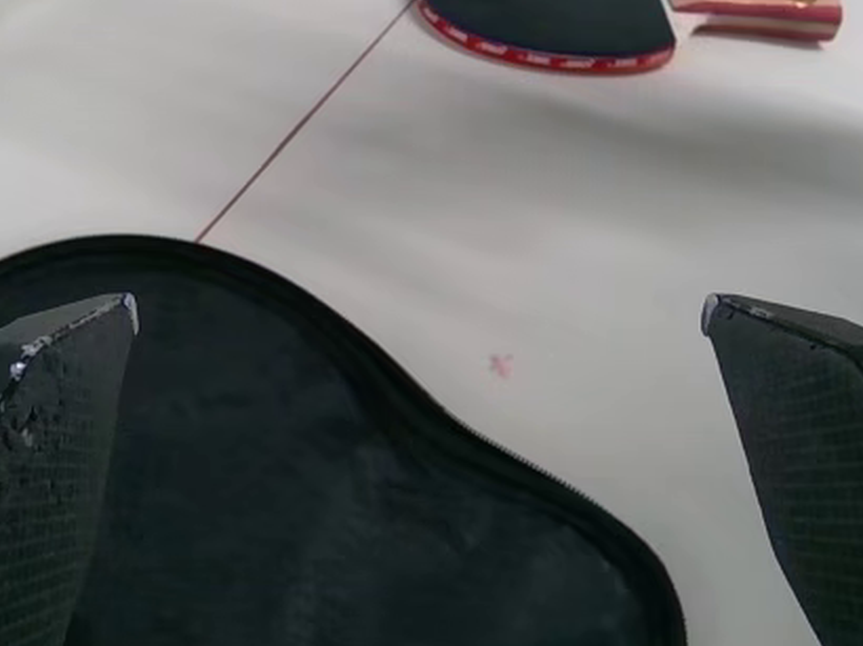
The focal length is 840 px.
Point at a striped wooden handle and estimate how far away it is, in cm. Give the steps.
Position in the image: (805, 15)
Edge pixels: (676, 12), (840, 17)
Apparent size = √((840 - 676)² + (17 - 12)²) = 164 px
True size ≈ 9.6 cm
Distance from the camera = focal length · true size / apparent size = 840 · 9.6 / 164 = 49.2 cm
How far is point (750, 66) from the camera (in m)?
0.482
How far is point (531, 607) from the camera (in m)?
0.243
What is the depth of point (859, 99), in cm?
46.6
